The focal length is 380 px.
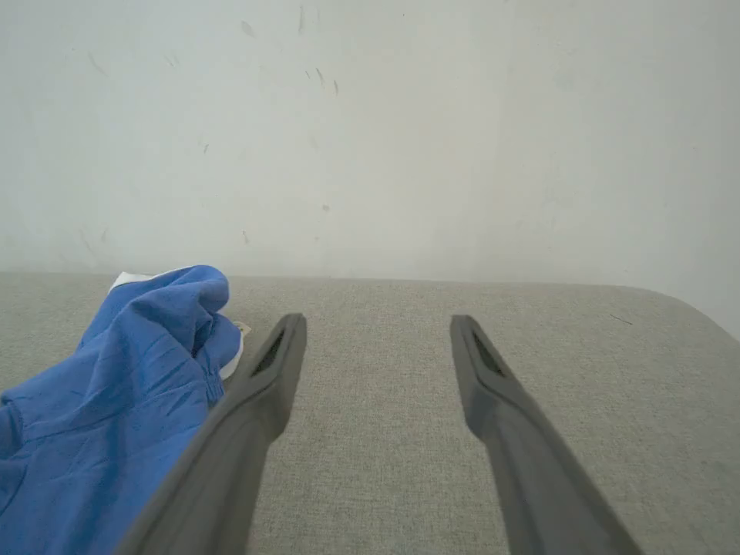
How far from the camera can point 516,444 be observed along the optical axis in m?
0.068

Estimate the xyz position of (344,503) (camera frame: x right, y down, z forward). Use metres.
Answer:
(-0.014, 0.118, 0.197)

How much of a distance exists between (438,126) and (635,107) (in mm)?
225

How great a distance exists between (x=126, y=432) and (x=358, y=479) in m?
0.120

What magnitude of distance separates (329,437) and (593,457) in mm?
158

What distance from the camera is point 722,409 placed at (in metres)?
0.256

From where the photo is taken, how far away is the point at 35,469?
0.166 meters

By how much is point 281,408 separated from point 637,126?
1.710 feet

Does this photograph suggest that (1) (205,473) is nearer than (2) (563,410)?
Yes

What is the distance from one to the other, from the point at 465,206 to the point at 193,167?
1.198ft

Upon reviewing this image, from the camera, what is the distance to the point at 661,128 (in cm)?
43.0

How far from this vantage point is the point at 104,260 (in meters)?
0.605

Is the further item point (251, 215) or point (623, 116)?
point (251, 215)

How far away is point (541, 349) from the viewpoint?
311mm

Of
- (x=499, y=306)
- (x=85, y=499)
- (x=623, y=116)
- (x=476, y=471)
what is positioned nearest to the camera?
(x=85, y=499)

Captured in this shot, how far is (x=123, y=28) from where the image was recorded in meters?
0.432

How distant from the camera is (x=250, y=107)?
0.464 metres

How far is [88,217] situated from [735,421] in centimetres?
76.7

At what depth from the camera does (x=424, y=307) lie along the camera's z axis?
0.371 m

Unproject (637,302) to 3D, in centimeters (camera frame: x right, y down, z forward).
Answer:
(28.3, 2.7, 39.4)

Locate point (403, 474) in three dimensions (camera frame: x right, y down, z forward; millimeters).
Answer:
(18, 109, 211)

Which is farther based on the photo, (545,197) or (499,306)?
(545,197)

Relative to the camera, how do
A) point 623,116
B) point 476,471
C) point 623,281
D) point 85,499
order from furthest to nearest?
point 623,281 > point 623,116 > point 476,471 > point 85,499
